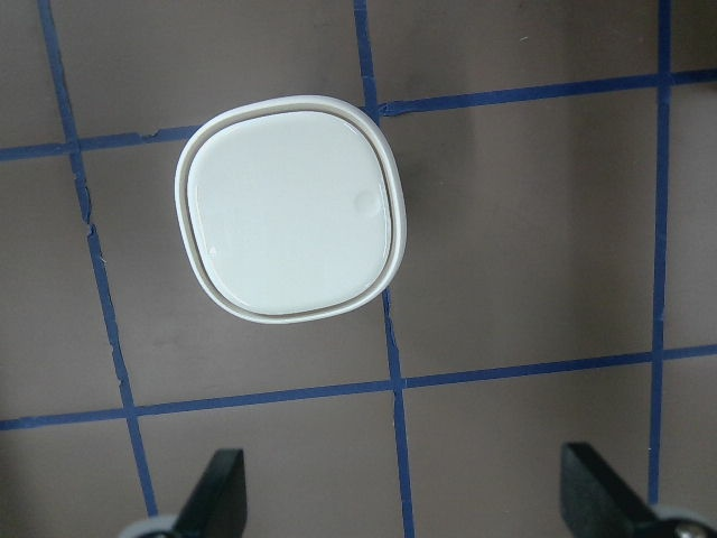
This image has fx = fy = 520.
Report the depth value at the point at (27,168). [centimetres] Approx. 41.8 cm
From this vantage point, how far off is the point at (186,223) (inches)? Approx. 11.8 in
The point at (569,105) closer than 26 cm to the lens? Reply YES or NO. NO
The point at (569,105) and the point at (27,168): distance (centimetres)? Approx. 44.2 cm
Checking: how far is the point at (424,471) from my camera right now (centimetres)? Approx. 49.1 cm
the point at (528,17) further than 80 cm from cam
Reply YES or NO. NO
